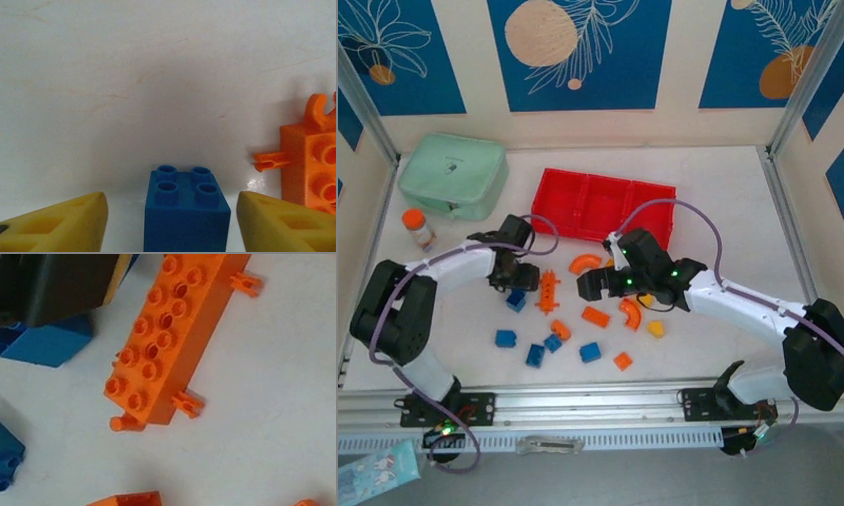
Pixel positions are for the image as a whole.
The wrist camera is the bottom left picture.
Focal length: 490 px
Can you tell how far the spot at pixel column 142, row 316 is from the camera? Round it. It's 0.24 m away.
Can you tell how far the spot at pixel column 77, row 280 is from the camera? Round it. It's 0.21 m away.
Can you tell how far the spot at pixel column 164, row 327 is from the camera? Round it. It's 0.24 m away.
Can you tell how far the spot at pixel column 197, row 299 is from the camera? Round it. It's 0.22 m away.
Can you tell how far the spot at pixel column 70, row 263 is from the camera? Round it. It's 0.20 m away.
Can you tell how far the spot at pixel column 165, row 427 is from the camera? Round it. It's 0.25 m away.
